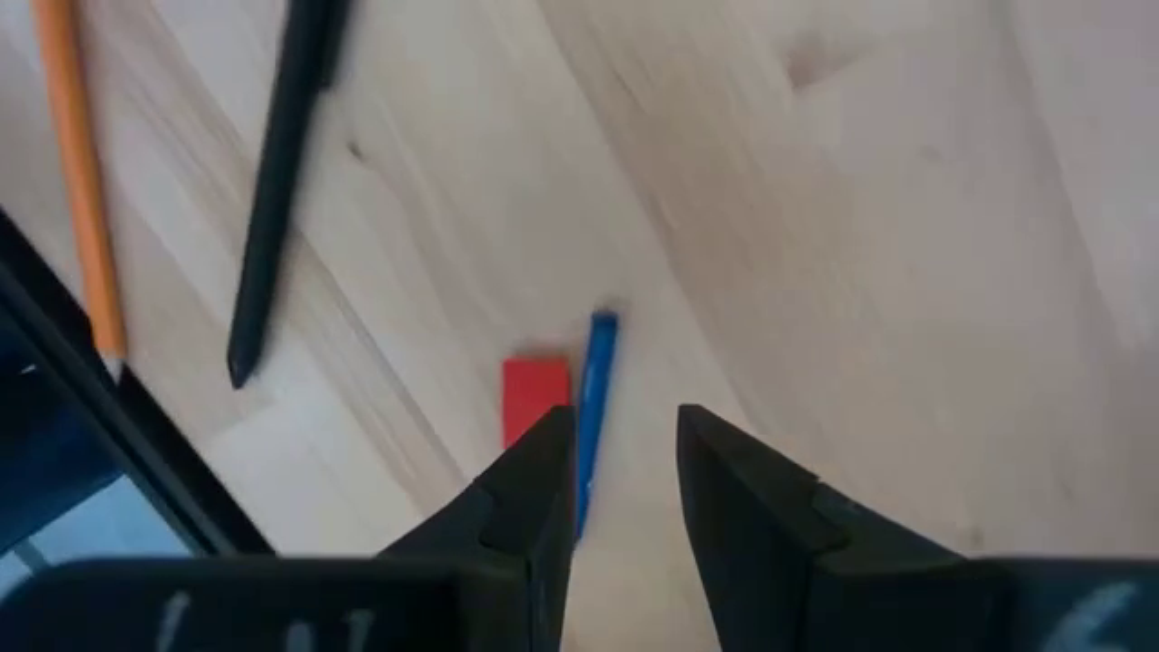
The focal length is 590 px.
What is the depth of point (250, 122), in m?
0.172
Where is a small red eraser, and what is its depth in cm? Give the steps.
Location: (535, 397)
Edge pixels: (500, 401), (571, 401)
Size in the image = 571 − 500 = 71 px
Physical size ≈ 2.3 cm
Depth = focal length × physical size ÷ size in the image = 590 × 2.3 ÷ 71 = 19.1 cm
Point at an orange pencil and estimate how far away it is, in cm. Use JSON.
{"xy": [80, 182], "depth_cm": 18.2}
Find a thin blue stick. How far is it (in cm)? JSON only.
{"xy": [594, 370], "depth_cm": 17.6}
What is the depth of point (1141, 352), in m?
0.153
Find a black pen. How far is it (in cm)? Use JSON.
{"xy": [281, 182], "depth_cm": 16.9}
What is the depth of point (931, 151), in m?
0.145
